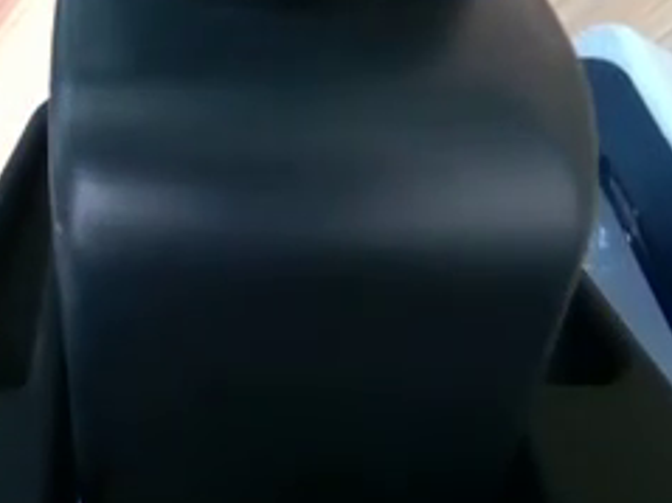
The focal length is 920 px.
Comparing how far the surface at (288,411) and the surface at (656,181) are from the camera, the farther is the surface at (656,181).
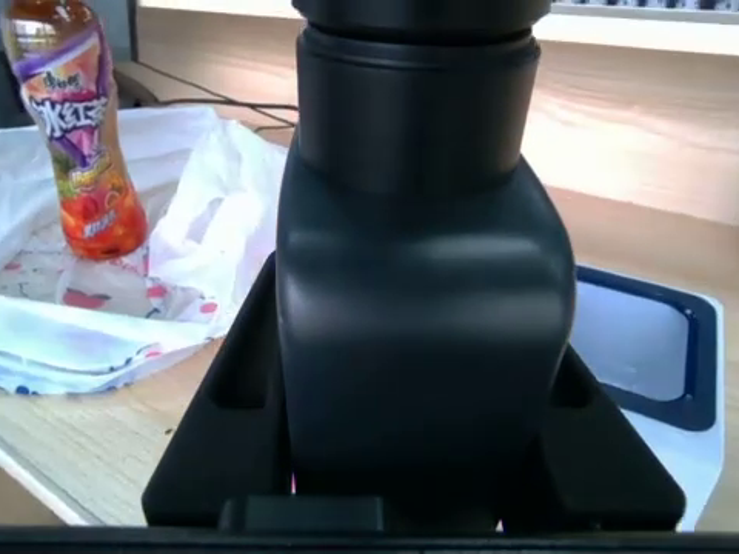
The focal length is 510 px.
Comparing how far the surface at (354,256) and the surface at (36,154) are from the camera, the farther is the surface at (36,154).
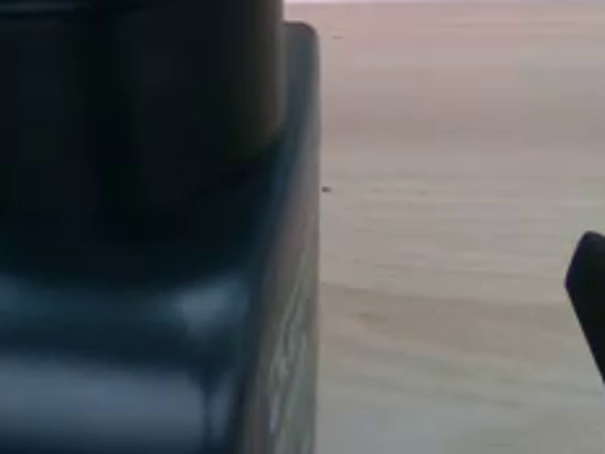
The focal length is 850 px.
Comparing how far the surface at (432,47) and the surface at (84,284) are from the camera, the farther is the surface at (432,47).
